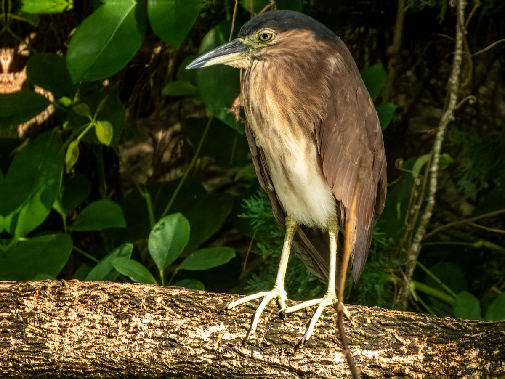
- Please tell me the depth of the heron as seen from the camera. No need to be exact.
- Roughly 90 cm
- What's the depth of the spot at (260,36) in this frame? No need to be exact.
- Roughly 90 cm
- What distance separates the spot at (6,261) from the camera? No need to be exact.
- Roughly 110 cm
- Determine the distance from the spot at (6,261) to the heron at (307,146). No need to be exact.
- Roughly 47 cm
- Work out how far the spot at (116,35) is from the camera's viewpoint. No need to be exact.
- Roughly 104 cm
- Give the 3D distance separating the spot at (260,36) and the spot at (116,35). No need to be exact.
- Roughly 23 cm
